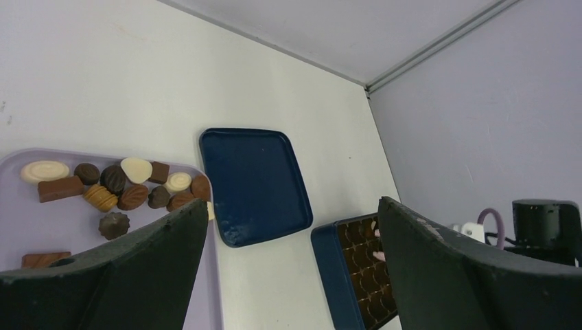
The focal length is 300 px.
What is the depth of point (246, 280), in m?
0.415
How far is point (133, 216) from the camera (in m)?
0.345
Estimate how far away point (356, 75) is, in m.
0.886
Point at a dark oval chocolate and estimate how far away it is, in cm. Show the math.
Location: (114, 174)
Edges: (103, 170), (124, 186)
Span in the image = √((124 − 103)² + (186 − 170)²) = 26 px
Physical span ≈ 2.9 cm
Depth = focal length × physical span / span in the image = 300 × 2.9 / 26 = 33.5 cm
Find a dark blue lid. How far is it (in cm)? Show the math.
Location: (251, 168)
Edges: (242, 129), (270, 239)
Span in the image = √((270 − 242)² + (239 − 129)²) = 114 px
Physical span ≈ 18.9 cm
Depth = focal length × physical span / span in the image = 300 × 18.9 / 114 = 49.7 cm
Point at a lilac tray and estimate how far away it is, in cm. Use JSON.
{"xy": [53, 226], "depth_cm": 29.3}
